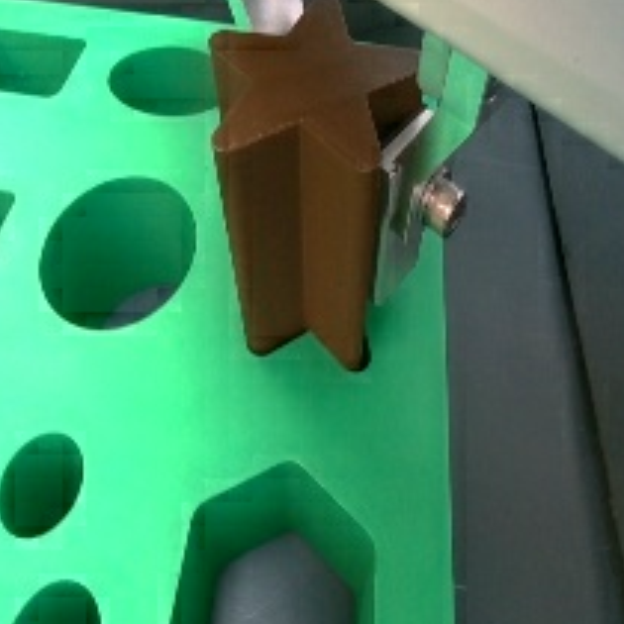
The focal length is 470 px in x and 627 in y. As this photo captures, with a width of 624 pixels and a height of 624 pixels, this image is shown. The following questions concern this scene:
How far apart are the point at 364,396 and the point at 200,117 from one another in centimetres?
11.4

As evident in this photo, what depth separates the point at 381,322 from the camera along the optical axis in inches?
5.84

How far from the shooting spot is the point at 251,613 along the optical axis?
0.151m

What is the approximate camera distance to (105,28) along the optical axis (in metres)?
0.218

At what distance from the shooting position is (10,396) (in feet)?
0.436

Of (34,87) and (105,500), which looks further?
(34,87)

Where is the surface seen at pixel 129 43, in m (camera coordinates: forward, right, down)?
(0.213, -0.084, -0.093)

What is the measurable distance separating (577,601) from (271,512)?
11.0 cm

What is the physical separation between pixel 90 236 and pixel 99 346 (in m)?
0.053

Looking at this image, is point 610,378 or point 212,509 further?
point 610,378

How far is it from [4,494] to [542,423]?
18.9 centimetres

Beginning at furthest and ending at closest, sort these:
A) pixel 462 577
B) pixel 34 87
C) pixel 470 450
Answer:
pixel 34 87, pixel 470 450, pixel 462 577

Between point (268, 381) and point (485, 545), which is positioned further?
point (485, 545)

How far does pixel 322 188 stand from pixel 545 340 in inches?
5.75

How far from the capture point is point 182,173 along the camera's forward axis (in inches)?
6.93

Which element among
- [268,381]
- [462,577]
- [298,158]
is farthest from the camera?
[462,577]

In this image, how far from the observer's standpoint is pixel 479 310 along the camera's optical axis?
214 millimetres

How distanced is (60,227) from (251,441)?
0.096 m

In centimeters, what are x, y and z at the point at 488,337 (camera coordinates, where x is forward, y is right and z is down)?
(20.8, 8.0, 0.9)

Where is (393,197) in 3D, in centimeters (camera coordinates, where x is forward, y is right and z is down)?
(11.0, 1.9, -2.0)

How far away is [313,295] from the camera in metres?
0.134

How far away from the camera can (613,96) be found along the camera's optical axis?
0.064 metres

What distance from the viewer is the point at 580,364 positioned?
0.664 ft
